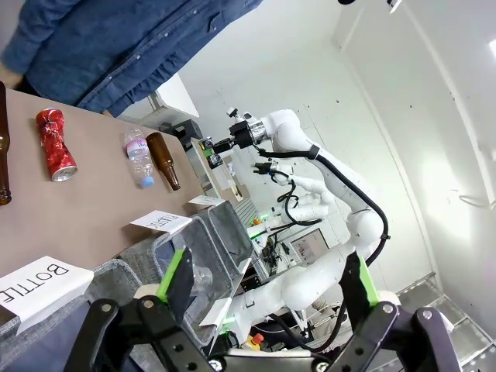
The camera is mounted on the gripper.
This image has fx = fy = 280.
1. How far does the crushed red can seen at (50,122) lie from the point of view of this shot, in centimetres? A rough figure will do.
About 39 centimetres.
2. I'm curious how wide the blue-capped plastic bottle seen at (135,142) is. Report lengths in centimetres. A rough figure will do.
About 6 centimetres.
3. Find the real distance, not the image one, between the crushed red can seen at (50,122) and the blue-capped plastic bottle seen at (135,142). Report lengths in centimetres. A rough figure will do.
About 31 centimetres.
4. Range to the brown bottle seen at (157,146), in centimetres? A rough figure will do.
About 83 centimetres.
